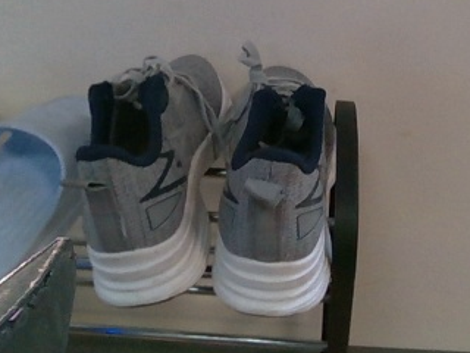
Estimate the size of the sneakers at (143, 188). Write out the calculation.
Actual size ~ 19.2 cm
Opposite edges: (129, 305), (160, 59)
Apparent size = sqrt((160 - 129)**2 + (305 - 59)**2) = 248 px
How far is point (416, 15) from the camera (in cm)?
53.0
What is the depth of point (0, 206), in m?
0.44
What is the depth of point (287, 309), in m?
0.40
